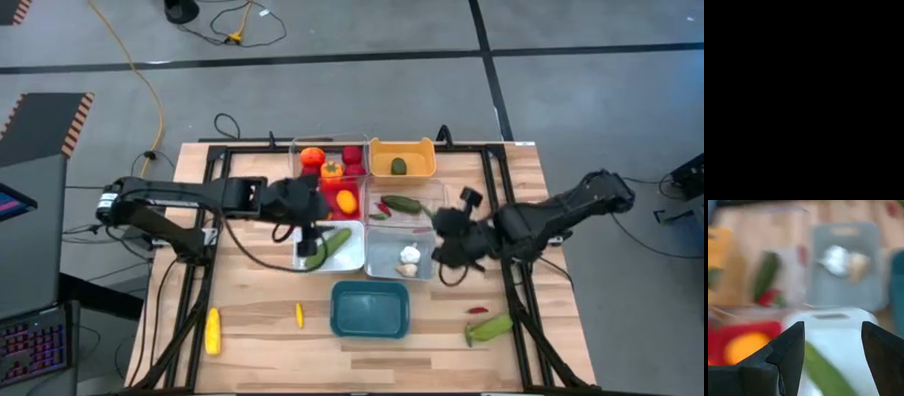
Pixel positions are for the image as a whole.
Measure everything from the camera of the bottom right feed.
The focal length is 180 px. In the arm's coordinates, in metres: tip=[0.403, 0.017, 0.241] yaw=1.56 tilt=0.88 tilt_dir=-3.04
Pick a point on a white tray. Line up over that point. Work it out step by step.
White tray: at (831, 322)
Where the gripper would land: (842, 375)
Gap right in the image: about -0.011 m
Gap up in the image: about 0.085 m
Image right, in the arm's axes = (cos(yaw), sin(yaw)) = (cos(1.56), sin(1.56)) = (0.011, 1.000)
Image up, in the arm's axes = (-sin(yaw), cos(yaw)) = (-1.000, 0.011)
Move = gap right * image right + gap up * image up = -0.011 * (0.011, 1.000) + 0.085 * (-1.000, 0.011) = (-0.085, -0.010) m
Goal = tip + move = (0.403, 0.017) + (-0.085, -0.010) = (0.318, 0.007) m
Length of the move = sqrt((-0.085)^2 + (-0.010)^2) = 0.086 m
Lined up already (within 0.02 m)? 0.086 >= 0.02, so no
